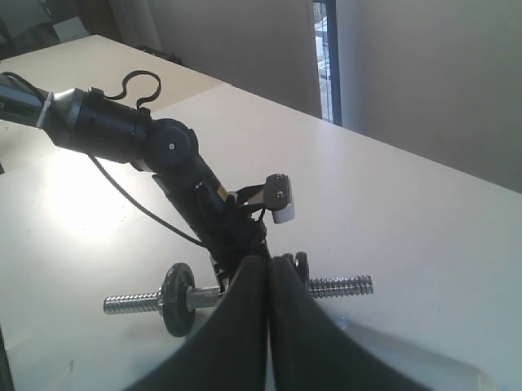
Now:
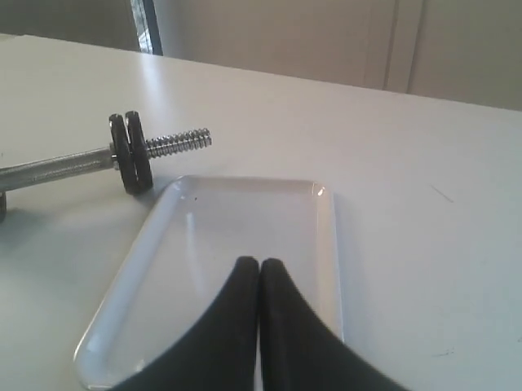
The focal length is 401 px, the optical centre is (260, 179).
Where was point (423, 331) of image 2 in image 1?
out of view
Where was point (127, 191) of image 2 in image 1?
hidden
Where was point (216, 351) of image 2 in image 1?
on the gripper
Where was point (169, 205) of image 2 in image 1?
hidden
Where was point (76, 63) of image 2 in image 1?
[264, 123]
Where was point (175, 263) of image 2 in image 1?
out of view
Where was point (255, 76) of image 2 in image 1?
[435, 180]
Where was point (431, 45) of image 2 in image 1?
out of view
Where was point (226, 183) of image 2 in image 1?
[379, 339]
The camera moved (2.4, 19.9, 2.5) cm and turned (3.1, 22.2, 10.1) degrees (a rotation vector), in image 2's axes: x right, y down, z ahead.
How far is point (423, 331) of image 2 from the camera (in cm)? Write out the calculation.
In image 1: out of view, so can't triangulate
Estimated depth ≈ 29.9 cm
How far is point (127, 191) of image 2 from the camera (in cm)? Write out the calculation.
In image 1: hidden, so can't triangulate
Estimated depth ≈ 45.6 cm
